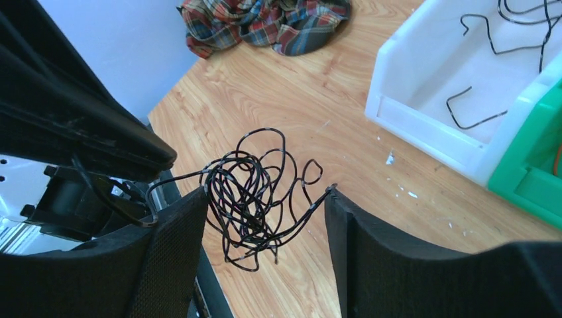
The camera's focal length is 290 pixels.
- Is the claim 'the white plastic bin @ (434, 62) is not on the left side of the photo' correct?
= yes
- On a centred gripper, which side is a bumper pad against the white plastic bin @ (434, 62) least needed, left or right?
= left
